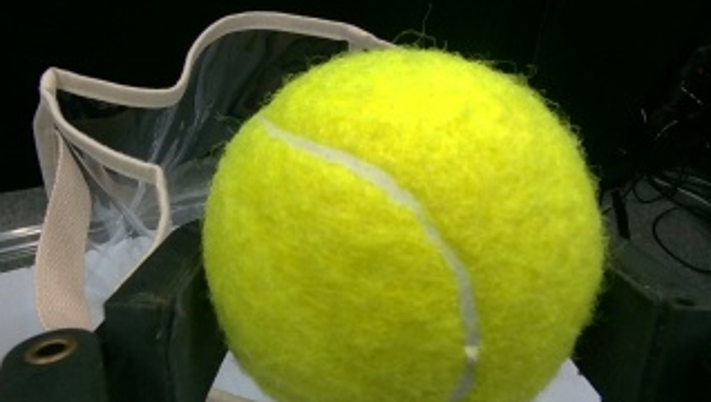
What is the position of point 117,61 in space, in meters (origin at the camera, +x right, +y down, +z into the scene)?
(-0.490, -0.287, 0.998)

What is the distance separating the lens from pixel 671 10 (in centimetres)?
126.3

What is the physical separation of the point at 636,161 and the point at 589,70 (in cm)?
40.0

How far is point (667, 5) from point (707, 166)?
29.84 inches

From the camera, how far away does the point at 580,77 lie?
137.3cm

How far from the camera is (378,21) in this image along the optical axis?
1165 mm

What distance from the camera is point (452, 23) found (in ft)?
4.064

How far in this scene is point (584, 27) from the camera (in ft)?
4.155

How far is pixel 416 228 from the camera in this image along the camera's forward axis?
0.055 m

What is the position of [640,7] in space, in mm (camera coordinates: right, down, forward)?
(719, -487, 1247)

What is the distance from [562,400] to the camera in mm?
366

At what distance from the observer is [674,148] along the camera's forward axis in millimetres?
1640

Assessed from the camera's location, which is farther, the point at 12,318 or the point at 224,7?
the point at 224,7

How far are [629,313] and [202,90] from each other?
0.947 ft

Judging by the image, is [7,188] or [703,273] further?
[703,273]

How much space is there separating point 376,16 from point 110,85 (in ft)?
3.270

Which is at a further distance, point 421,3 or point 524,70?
point 524,70
